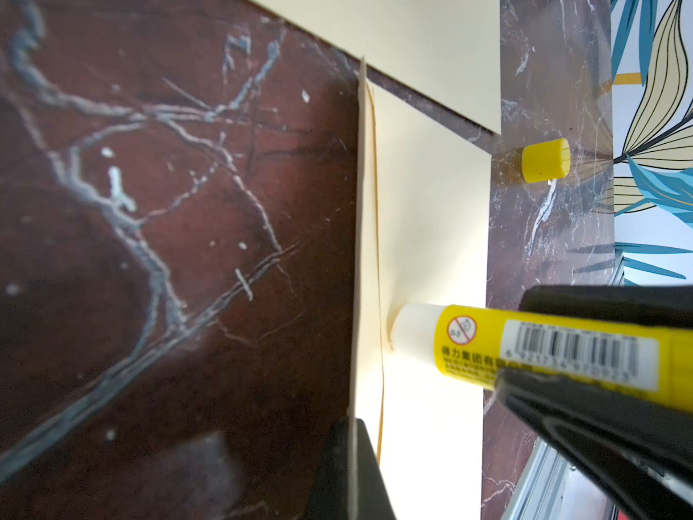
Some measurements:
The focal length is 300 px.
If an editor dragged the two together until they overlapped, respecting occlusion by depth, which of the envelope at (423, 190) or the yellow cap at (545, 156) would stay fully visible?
The envelope
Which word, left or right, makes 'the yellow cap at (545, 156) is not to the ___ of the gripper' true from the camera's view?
Left
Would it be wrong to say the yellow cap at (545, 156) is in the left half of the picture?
Yes
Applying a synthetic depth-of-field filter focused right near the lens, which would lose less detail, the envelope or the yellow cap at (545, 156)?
The envelope
